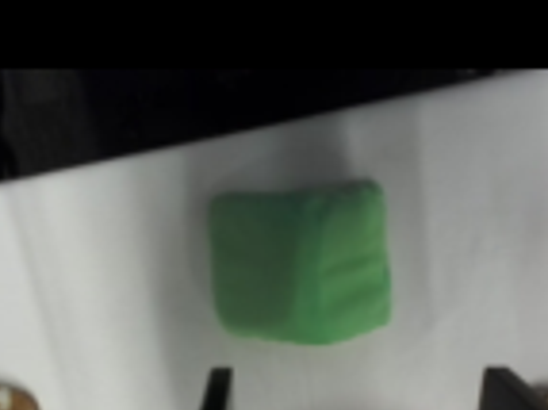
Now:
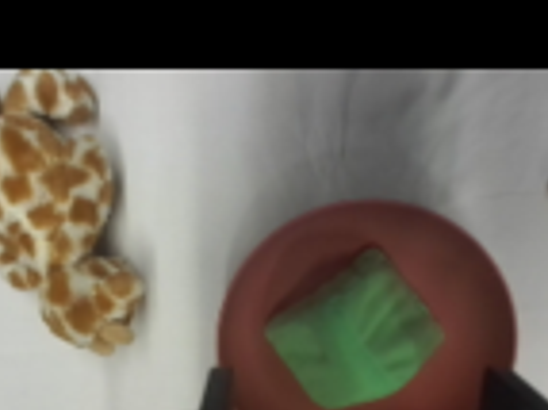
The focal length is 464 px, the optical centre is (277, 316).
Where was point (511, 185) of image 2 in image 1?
hidden
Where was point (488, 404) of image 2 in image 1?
on the gripper
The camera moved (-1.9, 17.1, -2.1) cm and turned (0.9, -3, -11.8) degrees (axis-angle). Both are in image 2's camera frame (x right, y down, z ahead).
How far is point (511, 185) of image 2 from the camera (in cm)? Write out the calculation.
Same point in image 1: hidden, so can't triangulate
Estimated depth ≈ 30.4 cm
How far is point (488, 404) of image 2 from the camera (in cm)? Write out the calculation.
Same point in image 1: it moves with the camera, so can't triangulate
Estimated depth ≈ 14.7 cm
